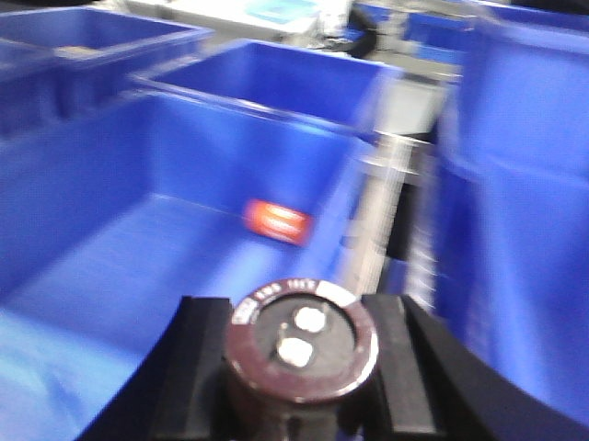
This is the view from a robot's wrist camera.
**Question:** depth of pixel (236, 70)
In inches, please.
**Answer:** 37.3

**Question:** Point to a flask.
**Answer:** not in the image

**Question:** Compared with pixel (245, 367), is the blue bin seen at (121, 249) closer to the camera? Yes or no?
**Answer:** no

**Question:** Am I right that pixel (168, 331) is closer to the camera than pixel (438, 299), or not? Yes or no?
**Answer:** yes

